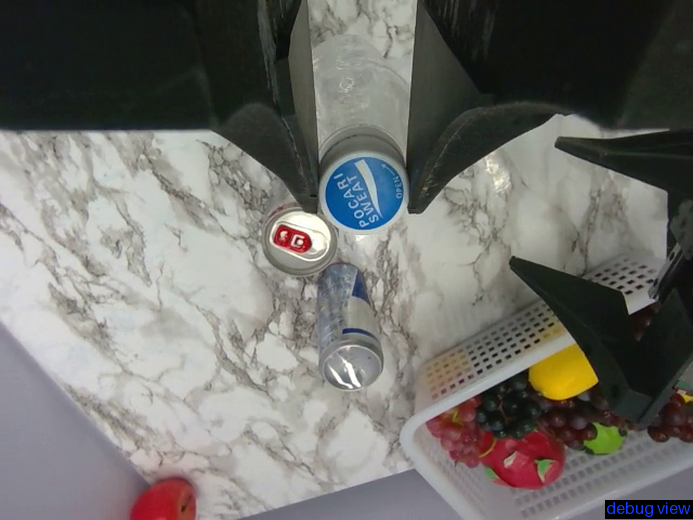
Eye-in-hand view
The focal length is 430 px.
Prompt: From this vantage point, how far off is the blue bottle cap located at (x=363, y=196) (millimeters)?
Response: 129

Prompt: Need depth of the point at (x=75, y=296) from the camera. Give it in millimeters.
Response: 439

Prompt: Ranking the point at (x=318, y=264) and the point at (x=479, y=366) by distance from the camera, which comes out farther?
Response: point at (x=479, y=366)

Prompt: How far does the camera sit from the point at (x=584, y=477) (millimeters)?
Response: 508

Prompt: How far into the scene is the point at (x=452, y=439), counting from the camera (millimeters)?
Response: 432

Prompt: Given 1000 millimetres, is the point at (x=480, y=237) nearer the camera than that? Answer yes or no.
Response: Yes.

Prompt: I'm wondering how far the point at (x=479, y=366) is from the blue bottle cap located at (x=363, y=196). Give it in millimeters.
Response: 355

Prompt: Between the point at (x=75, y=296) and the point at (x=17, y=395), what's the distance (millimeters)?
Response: 127

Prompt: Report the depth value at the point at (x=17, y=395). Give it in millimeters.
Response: 448

